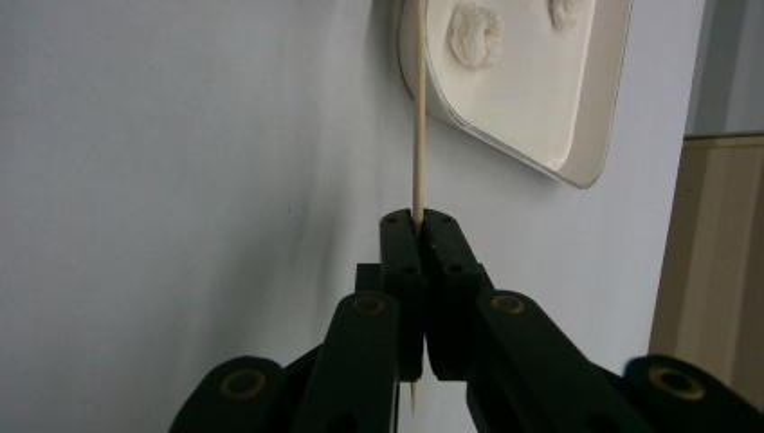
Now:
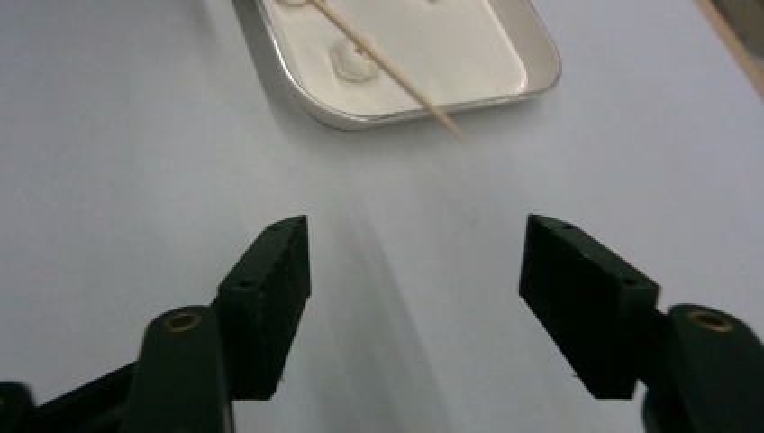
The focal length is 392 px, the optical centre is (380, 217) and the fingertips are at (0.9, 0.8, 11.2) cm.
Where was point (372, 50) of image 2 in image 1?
[494, 43]
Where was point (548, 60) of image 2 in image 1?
[594, 160]
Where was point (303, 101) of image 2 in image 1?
[420, 66]
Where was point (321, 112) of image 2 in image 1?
[429, 89]
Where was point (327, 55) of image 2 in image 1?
[450, 10]
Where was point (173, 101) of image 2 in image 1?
out of view
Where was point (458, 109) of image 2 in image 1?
[524, 161]
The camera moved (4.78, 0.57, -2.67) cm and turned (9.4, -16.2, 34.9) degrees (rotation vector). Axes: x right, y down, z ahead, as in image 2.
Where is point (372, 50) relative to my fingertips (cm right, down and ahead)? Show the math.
Match in image 1: (494, 43)
Lens distortion: small
Without the rotation = (494, 43) rotated by (-9.4, 16.2, -34.9) degrees = (498, 35)
Disparity in x = 498 − 372 = 126 px
Pixels from centre = 498 − 380 = 118 px
Depth = (focal length × move right − pixels from centre × move ahead) / disparity = (392 × 4.78 − 118 × (-2.67)) / 126 = (1873.76 − (-315.06)) / 126 = 2188.82 / 126 = 17.4 cm
Right of the camera = (x − centre x) × depth / focal length = (372 − 380) × 17.4 / 392 = -0.4 cm
Down from the camera = (y − centre y) × depth / focal length = (50 − 217) × 17.4 / 392 = -7.4 cm
From the fingertips = (right, down, depth) − fingertips = (-0.4, -7.4, 17.4) − (0.9, 0.8, 11.2) = (-1.3, -8.2, 6.2) cm
Is that point where the fingertips would close? no
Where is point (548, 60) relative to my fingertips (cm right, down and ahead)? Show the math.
Match in image 1: (594, 160)
Lens distortion: small
Without the rotation = (594, 160) rotated by (-9.4, 16.2, -34.9) degrees = (678, 51)
Disparity in x = 678 − 548 = 130 px
Pixels from centre = 678 − 380 = 298 px
Depth = (focal length × move right − pixels from centre × move ahead) / disparity = (392 × 4.78 − 298 × (-2.67)) / 130 = (1873.76 − (-795.66)) / 130 = 2669.42 / 130 = 20.5 cm
Right of the camera = (x − centre x) × depth / focal length = (548 − 380) × 20.5 / 392 = 8.8 cm
Down from the camera = (y − centre y) × depth / focal length = (60 − 217) × 20.5 / 392 = -8.2 cm
From the fingertips = (right, down, depth) − fingertips = (8.8, -8.2, 20.5) − (0.9, 0.8, 11.2) = (7.9, -9.0, 9.3) cm
Is that point where the fingertips would close? no
